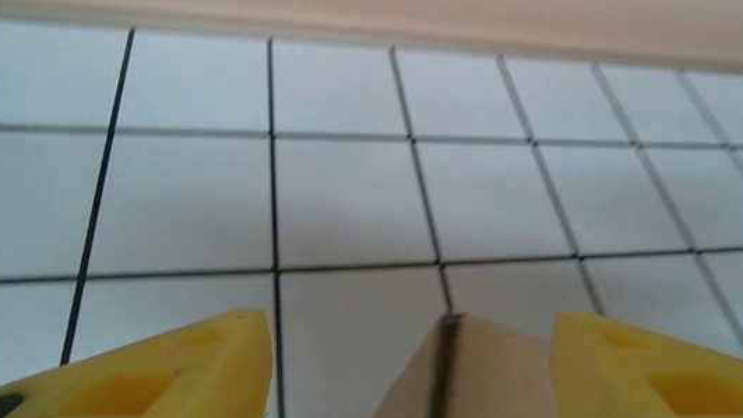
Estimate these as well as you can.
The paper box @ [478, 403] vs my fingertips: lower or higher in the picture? In the picture, the paper box @ [478, 403] appears lower than the fingertips.
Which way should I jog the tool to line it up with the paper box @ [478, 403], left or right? The side of the gripper that the paper box @ [478, 403] is on is the right.
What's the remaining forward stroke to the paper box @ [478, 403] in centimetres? The fingertips would draw level with the paper box @ [478, 403] after a forward move of 2.9 cm.
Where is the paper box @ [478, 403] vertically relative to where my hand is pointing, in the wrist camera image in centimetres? The gripper's vertical error to the paper box @ [478, 403], expressed in its own frame, is 5.4 cm down.
